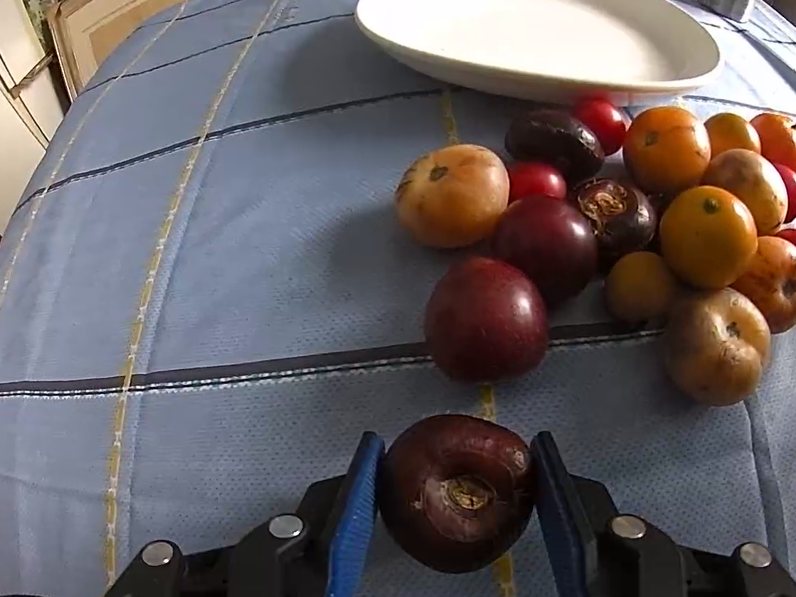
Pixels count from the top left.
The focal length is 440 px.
| the dark purple fruit @ column 455, row 482 width | 40 millimetres |
| depth reading for the big white plate @ column 526, row 29 | 260 millimetres |
| the dark purple fruit @ column 455, row 482 camera distance | 105 millimetres |
